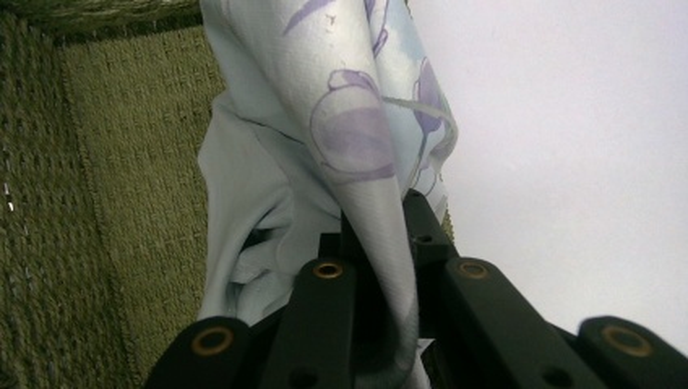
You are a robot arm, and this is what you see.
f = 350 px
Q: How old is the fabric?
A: I can't tell the fabric's age from the photo.
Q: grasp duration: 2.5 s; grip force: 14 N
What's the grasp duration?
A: The grasp duration is 2.5 s.
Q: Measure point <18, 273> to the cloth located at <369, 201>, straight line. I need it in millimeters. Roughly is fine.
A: 241 millimetres
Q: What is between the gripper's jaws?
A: Part of the floral fabric
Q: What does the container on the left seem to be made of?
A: It seems to be made of a woven, straw-like material.
